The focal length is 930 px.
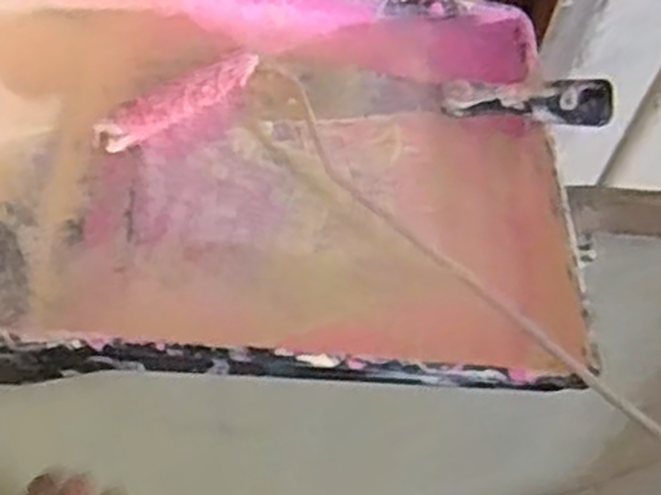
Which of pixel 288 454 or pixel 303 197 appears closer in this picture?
pixel 303 197

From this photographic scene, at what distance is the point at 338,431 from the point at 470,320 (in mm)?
464

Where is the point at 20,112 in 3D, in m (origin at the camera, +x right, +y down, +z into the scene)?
(-0.187, -0.081, 0.564)

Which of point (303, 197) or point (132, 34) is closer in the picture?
point (303, 197)

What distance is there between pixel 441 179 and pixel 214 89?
0.475 feet

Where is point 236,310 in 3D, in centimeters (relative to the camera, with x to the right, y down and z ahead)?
(-4.9, 3.3, 47.9)

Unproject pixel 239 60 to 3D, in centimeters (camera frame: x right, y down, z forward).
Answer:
(-5.4, -11.0, 55.8)

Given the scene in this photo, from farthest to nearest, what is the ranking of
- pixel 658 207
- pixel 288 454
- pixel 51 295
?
pixel 288 454, pixel 658 207, pixel 51 295

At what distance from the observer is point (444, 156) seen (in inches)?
22.53

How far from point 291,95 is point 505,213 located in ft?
0.48

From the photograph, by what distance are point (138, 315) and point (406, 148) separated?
0.650ft

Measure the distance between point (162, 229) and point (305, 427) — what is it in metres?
0.49

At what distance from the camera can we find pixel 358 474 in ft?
3.19

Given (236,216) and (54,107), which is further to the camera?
(54,107)

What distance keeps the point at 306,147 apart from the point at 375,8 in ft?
0.38

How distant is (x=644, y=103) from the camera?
38.80 inches

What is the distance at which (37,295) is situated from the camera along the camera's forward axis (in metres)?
0.50

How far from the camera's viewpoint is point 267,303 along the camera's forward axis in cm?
48.7

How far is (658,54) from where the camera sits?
3.030 feet

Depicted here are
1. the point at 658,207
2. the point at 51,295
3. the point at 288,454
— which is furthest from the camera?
the point at 288,454

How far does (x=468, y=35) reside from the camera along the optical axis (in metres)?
0.61

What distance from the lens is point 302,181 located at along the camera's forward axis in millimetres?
537

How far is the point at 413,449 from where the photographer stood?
92.7 cm
